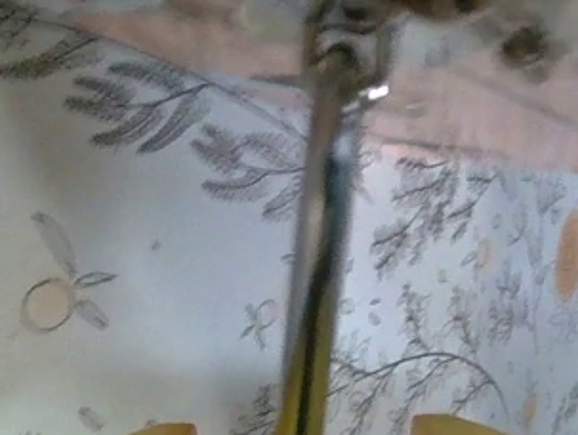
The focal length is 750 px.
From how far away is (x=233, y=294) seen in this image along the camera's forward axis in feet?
0.47

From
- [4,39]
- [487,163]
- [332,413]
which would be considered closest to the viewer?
[4,39]

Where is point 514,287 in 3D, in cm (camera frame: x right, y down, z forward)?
(8.0, 2.5, 26.5)

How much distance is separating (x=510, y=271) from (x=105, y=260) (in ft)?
0.58

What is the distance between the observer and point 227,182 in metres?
0.14

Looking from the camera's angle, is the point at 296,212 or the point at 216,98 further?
the point at 296,212

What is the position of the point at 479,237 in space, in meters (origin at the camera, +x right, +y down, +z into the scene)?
(0.060, 0.006, 0.233)

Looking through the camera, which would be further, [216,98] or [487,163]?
[487,163]

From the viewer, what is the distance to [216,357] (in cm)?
14.1

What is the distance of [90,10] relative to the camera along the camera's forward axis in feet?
0.32

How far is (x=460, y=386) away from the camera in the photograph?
237 mm

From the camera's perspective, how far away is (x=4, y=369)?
0.10 metres

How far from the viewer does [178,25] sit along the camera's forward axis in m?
0.10

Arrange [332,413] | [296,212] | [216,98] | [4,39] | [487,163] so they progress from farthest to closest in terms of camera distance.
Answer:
[487,163] > [332,413] > [296,212] > [216,98] > [4,39]

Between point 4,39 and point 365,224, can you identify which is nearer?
point 4,39

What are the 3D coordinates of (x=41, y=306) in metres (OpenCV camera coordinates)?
(-0.036, 0.013, 0.108)

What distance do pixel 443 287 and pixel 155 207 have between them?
0.385 feet

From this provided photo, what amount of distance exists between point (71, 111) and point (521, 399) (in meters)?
0.23

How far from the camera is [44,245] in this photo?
0.351 feet

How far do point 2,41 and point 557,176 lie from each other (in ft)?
0.78

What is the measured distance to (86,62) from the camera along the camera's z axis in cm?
10.8

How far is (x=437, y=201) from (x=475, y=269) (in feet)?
0.13
